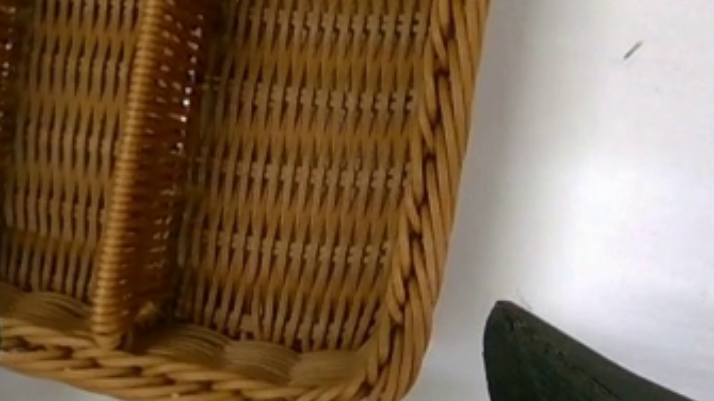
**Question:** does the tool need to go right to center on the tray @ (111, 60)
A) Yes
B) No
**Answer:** B)

